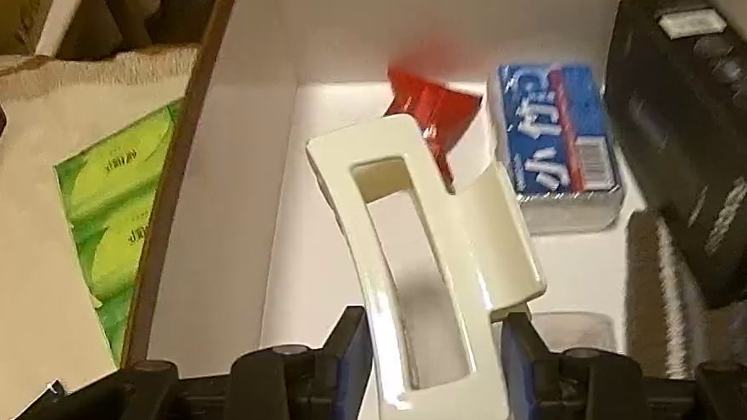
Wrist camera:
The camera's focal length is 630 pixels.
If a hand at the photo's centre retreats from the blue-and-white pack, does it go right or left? left
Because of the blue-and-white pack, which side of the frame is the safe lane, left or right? left
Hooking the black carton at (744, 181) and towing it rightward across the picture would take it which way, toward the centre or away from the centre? away from the centre
